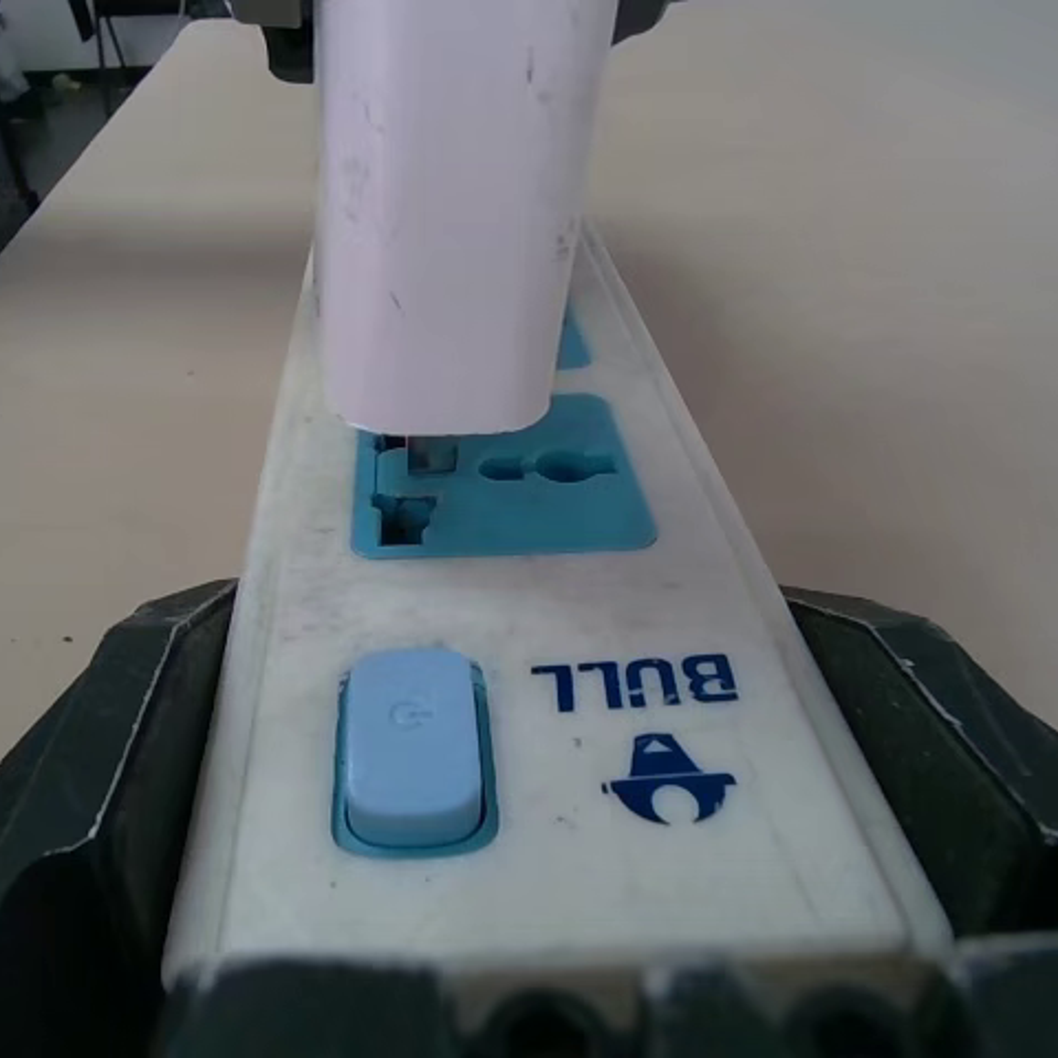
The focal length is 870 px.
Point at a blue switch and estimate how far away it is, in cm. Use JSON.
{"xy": [411, 792], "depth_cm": 6.7}
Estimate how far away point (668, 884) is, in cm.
6.4
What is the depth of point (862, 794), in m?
0.070
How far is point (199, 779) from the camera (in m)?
0.074
